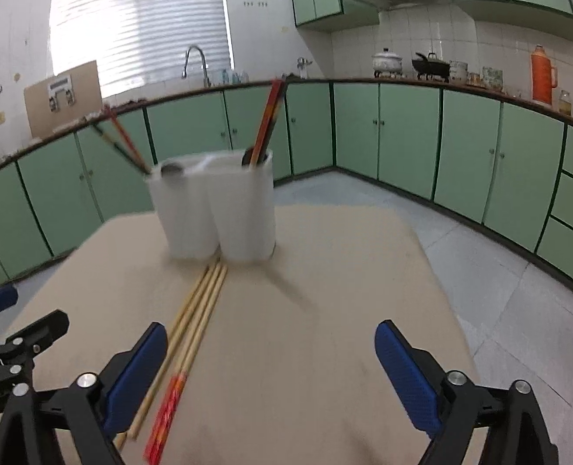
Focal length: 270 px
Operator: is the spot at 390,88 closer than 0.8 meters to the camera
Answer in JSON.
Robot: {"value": false}
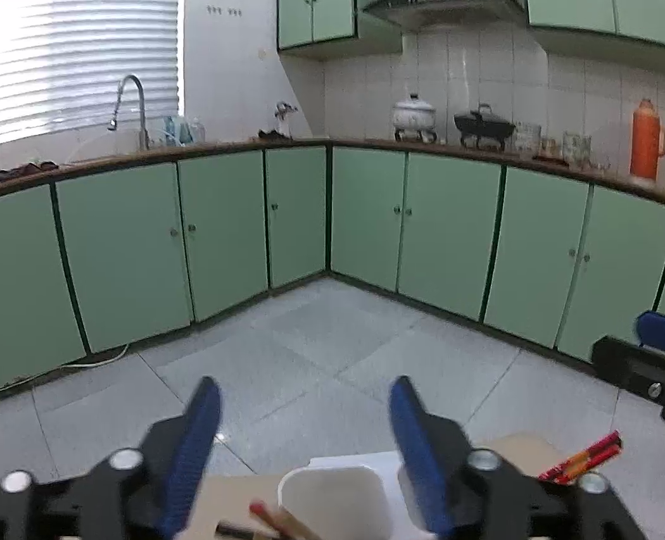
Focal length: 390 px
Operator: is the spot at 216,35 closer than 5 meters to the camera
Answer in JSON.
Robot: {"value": true}
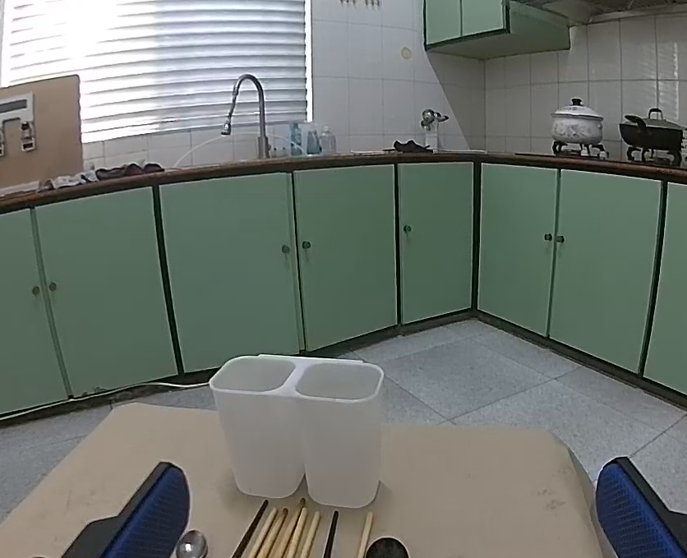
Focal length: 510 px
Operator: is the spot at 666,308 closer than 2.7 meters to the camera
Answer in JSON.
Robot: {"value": true}
